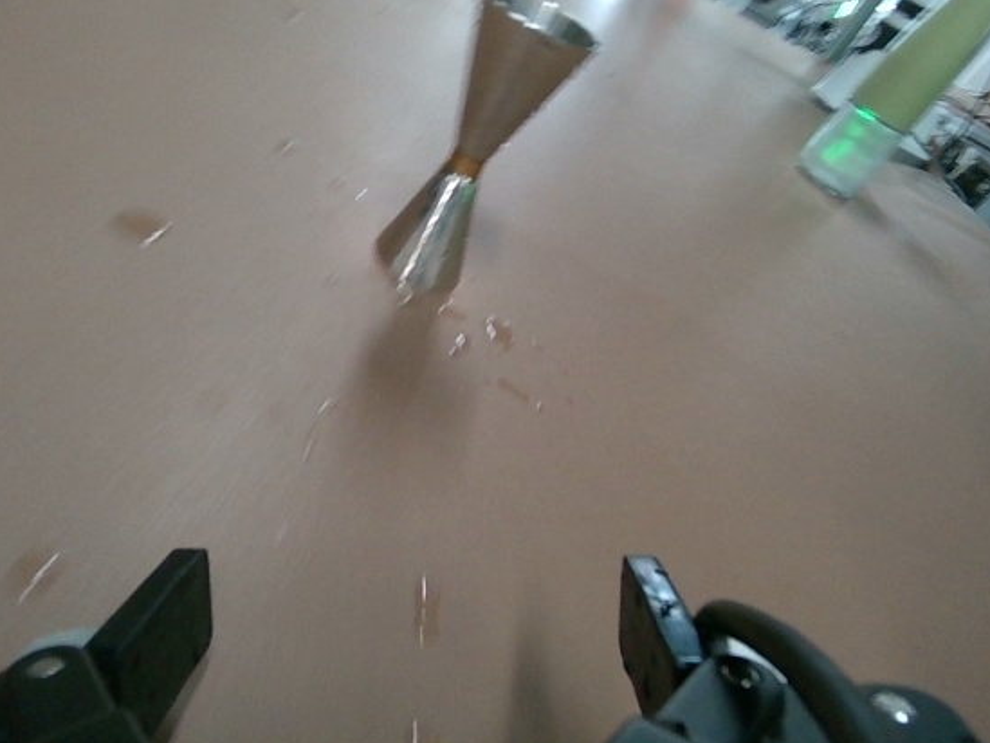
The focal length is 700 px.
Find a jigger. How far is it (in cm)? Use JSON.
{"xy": [529, 45], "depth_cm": 24.3}
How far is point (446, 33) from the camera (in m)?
0.582
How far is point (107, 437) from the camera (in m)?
0.193
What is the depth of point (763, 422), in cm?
34.7
